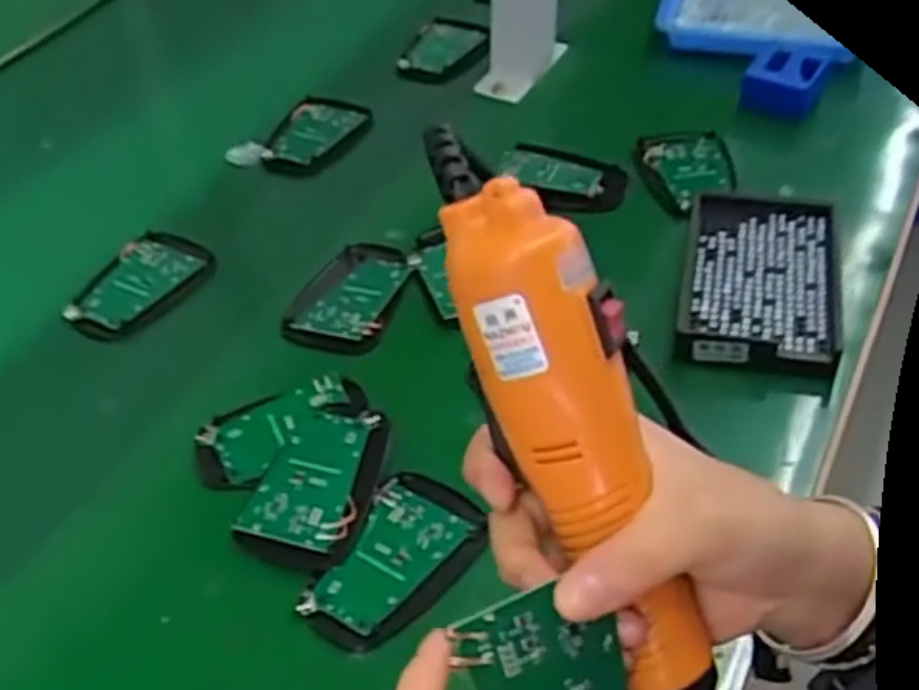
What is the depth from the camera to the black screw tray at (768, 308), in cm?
59.0
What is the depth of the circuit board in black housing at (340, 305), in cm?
60.9
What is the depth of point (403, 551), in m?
0.47
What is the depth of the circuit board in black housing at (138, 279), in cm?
63.2
